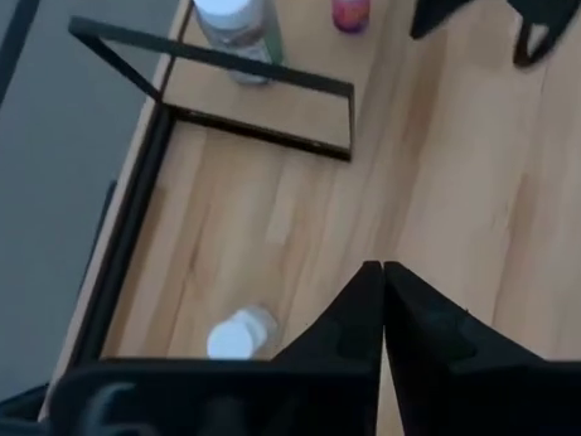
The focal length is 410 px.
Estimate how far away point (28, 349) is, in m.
1.217
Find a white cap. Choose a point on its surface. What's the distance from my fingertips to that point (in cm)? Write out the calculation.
Where the fingertips would meet: pixel (388, 284), depth ≈ 11.0 cm
White cap: pixel (240, 3), depth ≈ 29.7 cm
Forward = object depth - fingertip depth = 29.7 - 11.0 = 18.7 cm
Right of the fingertips ≈ -9.1 cm
Down from the fingertips ≈ -17.3 cm
Straight-line distance = sqrt(forward^2 + right^2 + down^2) = sqrt(18.7^2 + (-9.1)^2 + (-17.3)^2) = 27.1 cm
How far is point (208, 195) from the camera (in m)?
0.440
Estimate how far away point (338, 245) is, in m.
0.434
